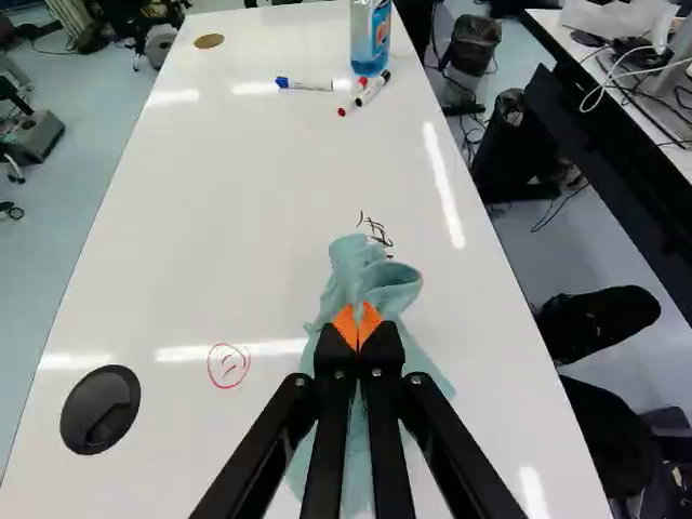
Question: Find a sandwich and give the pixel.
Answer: I can't answer that: there isn't a sandwich in the photo.

Question: Point to any worktop.
Answer: (216, 216)

Question: Point to a bunched towel, then give the depth in millimetres.
Answer: (373, 273), 199 millimeters

